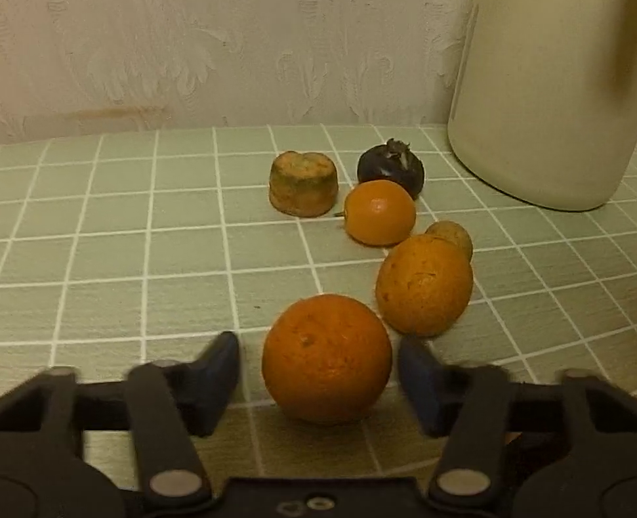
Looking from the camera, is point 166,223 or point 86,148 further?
point 86,148

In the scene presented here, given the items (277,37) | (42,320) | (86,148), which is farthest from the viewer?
(277,37)

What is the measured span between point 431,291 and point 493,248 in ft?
0.29

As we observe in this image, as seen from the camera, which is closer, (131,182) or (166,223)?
(166,223)

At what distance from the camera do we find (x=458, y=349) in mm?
191

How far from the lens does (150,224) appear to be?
23.2cm

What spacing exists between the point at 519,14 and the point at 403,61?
0.12 m

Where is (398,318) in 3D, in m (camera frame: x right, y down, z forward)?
(0.030, 0.022, 0.181)

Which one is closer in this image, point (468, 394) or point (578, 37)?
point (468, 394)

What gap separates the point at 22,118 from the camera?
0.29 metres

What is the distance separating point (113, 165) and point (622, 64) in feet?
0.97

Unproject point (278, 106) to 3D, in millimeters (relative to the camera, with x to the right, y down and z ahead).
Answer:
(-29, -109, 340)

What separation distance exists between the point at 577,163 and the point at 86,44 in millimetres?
318

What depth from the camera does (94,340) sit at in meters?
0.17

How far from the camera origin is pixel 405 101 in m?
0.36

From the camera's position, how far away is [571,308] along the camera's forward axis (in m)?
0.21

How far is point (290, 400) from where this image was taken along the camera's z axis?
143 mm

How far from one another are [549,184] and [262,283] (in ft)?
0.59

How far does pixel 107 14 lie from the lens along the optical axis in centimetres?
26.7

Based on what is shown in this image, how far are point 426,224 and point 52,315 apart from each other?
0.613ft

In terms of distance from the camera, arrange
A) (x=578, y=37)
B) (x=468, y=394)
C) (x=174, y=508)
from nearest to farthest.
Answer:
1. (x=174, y=508)
2. (x=468, y=394)
3. (x=578, y=37)

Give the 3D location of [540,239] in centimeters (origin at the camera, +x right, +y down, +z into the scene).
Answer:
(12.4, -0.9, 25.5)

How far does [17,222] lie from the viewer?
222 millimetres
